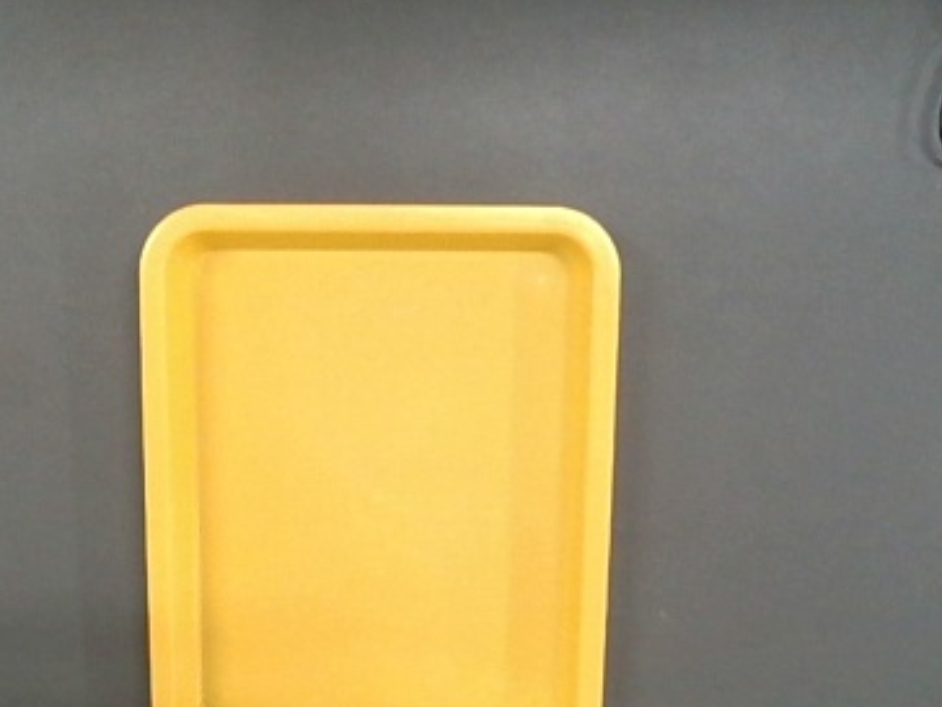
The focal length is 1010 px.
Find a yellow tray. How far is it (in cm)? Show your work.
Pixel: (379, 490)
Edge pixels: (143, 494), (612, 494)
Size in pixels = 612 − 143 = 469 px
Physical size ≈ 26.9 cm
Distance from the camera = focal length × physical size ÷ size in pixels = 1010 × 26.9 ÷ 469 = 57.9 cm
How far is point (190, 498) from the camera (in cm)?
59.8
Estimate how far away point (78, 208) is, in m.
0.587
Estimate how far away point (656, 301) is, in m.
0.579
